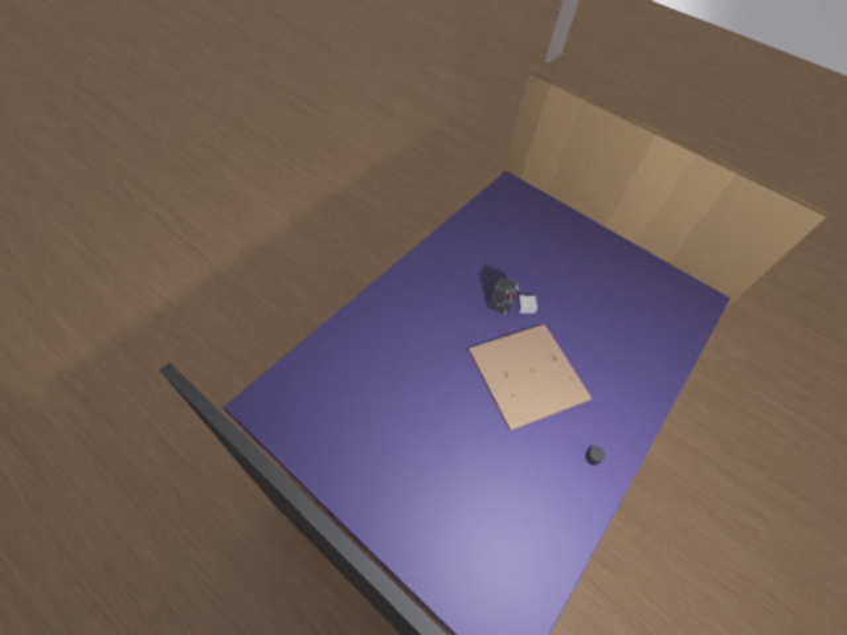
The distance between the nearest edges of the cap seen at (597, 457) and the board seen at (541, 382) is 3.7 inches.
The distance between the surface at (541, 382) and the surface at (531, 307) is 7.8 inches.
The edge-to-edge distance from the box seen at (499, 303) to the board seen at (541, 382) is 2.2 inches.
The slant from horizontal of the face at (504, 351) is 0°.
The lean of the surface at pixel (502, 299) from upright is 0°.
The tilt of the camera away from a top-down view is 34°.
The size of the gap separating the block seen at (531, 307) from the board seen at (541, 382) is 1.6 inches.
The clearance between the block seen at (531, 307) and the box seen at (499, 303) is 0.7 inches.
